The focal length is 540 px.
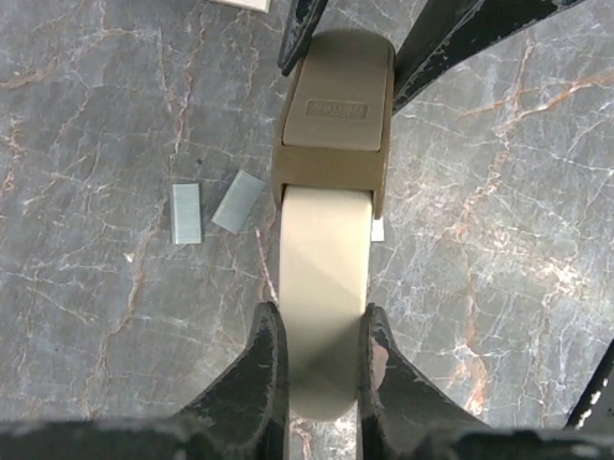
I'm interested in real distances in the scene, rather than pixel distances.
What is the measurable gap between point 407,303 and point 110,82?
16.2 cm

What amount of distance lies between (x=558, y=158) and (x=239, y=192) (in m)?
0.149

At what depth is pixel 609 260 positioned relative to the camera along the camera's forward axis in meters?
0.245

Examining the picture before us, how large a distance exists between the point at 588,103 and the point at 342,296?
187mm

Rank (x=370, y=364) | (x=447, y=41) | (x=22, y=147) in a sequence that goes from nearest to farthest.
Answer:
(x=370, y=364), (x=447, y=41), (x=22, y=147)

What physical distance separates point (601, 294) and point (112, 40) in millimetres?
250

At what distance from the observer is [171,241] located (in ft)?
0.772

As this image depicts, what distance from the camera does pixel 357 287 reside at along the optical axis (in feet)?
0.424

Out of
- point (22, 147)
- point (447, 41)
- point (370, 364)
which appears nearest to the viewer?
point (370, 364)

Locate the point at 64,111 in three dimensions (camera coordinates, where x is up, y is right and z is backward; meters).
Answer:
(0.050, -0.103, -0.236)

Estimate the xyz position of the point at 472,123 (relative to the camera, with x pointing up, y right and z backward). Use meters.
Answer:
(0.049, 0.076, -0.244)

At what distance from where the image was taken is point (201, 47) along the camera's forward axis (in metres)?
0.239

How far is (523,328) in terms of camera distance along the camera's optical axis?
0.795ft

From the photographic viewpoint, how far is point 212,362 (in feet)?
0.772

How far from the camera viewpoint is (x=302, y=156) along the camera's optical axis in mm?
126

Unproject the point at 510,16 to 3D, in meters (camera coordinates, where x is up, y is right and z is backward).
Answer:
(0.047, 0.044, -0.116)

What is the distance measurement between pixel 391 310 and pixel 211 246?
85mm

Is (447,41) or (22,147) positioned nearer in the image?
(447,41)

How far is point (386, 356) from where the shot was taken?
10.3cm

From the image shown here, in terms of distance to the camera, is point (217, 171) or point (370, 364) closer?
point (370, 364)

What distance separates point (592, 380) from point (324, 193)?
0.633 ft

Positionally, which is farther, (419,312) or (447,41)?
(419,312)

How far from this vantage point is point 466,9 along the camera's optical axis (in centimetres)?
12.1
